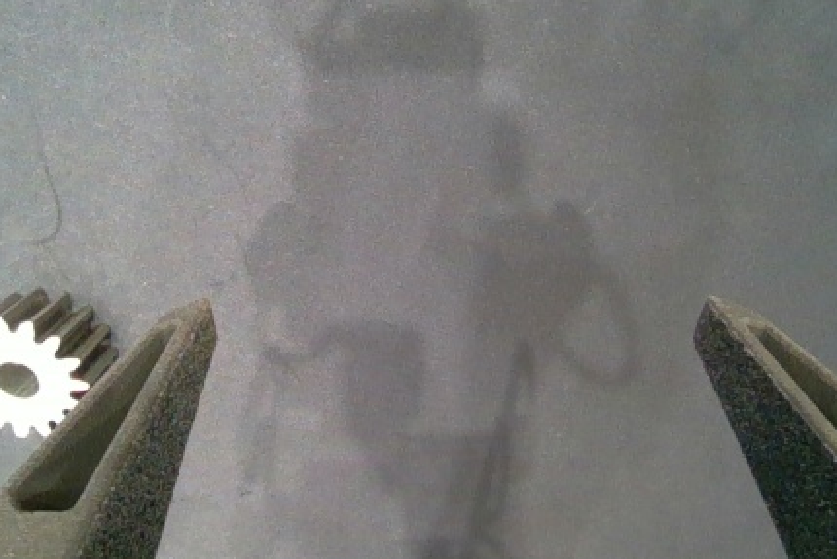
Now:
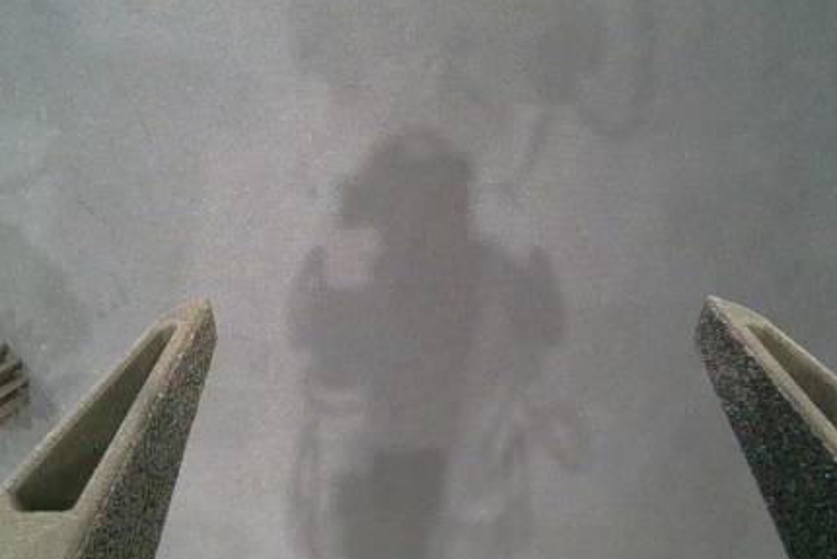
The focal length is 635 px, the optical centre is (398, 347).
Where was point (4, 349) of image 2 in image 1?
[91, 314]
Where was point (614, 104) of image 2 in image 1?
out of view
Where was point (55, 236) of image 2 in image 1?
[167, 184]
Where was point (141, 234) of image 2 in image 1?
[277, 192]
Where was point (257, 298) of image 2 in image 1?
[410, 283]
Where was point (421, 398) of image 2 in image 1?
[578, 409]
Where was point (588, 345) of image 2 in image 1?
hidden
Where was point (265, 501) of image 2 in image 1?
[380, 502]
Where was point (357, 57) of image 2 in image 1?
out of view
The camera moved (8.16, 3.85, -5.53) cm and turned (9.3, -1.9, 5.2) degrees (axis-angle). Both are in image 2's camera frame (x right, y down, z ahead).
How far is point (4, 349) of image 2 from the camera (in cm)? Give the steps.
Match in image 1: (91, 314)
Lens distortion: small
Corrected for the turn = (91, 314) rotated by (-9.3, 1.9, -5.2) degrees = (117, 444)
Parallax in x = 117 − 4 = 113 px
Pixels from centre = 117 − 398 = -281 px
Depth = (focal length × move right − pixels from centre × move ahead) / parallax = (635 × 8.16 − (-281) × (-5.53)) / 113 = (5181.6 − 1553.93) / 113 = 3627.67 / 113 = 32.1 cm
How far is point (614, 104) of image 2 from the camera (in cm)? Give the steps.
Match in image 1: out of view, so can't triangulate
Estimated depth ≈ 28.8 cm
